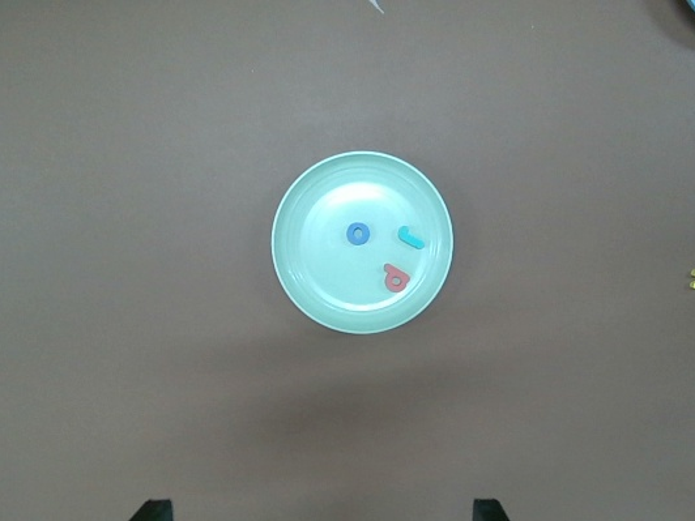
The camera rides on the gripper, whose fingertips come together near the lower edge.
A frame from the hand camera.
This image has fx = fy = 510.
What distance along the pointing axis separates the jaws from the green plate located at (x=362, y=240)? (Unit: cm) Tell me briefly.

Close to 41.8 centimeters.

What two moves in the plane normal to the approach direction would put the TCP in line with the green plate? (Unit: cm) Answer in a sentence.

That's 1.6 centimeters to the right and 11.4 centimeters up.

